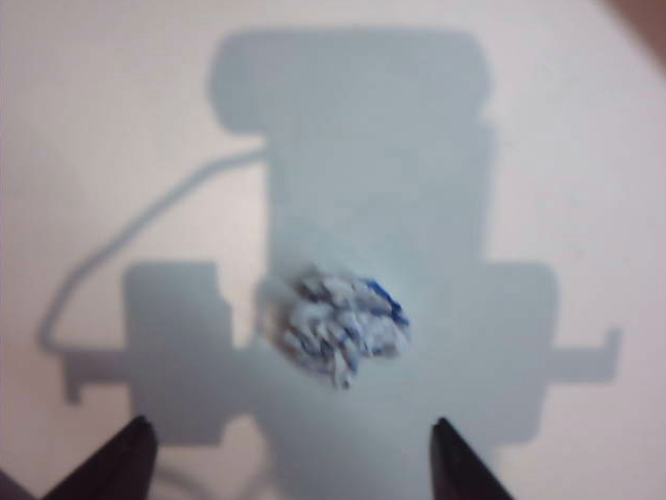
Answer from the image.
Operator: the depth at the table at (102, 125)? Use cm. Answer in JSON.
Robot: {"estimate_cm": 15.7}
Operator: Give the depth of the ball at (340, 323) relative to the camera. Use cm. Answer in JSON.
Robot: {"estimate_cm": 15.0}
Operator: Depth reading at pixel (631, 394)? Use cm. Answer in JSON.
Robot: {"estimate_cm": 17.4}
